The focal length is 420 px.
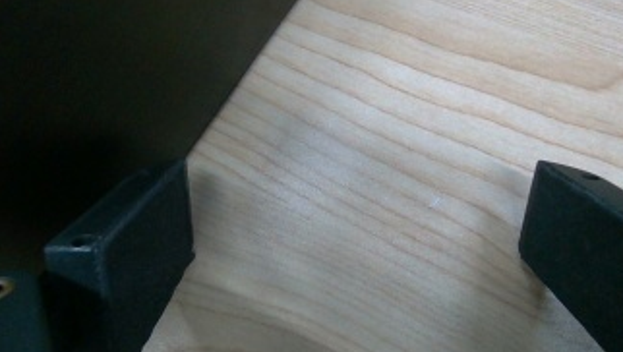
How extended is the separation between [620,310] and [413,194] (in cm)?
5.0

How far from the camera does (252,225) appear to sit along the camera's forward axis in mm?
104

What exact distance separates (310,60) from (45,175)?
8.0 centimetres

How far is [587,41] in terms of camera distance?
0.423 feet

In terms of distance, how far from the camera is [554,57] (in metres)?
0.126

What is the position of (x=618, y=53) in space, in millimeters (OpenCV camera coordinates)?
(94, -38, 127)

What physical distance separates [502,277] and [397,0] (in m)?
0.093

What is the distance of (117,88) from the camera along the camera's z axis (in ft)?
0.249

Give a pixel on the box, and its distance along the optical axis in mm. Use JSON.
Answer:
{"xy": [80, 70], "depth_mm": 67}

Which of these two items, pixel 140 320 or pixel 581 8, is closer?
pixel 140 320

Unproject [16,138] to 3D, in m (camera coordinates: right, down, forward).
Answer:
(-0.043, -0.006, 0.061)

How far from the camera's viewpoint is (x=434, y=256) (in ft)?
0.328

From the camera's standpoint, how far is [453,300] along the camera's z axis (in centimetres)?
9.5

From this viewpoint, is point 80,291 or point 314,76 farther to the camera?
point 314,76

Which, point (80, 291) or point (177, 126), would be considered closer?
point (80, 291)

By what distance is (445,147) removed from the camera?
11.3 cm

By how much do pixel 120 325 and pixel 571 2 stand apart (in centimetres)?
15.8

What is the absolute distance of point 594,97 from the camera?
0.391 ft
